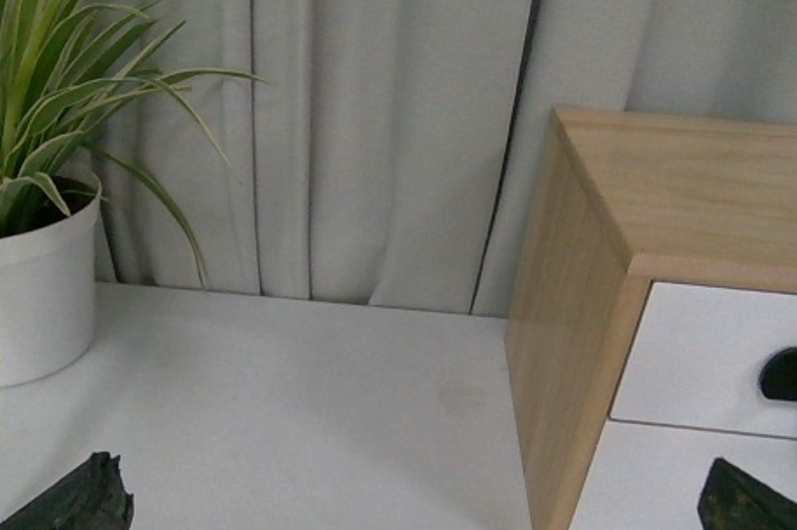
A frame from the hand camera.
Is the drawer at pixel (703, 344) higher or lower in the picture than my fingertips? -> higher
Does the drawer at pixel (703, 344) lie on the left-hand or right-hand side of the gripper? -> right
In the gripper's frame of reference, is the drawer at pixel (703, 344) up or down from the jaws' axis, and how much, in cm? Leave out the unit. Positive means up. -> -9.3
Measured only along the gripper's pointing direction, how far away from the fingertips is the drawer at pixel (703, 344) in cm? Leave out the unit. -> 20.2
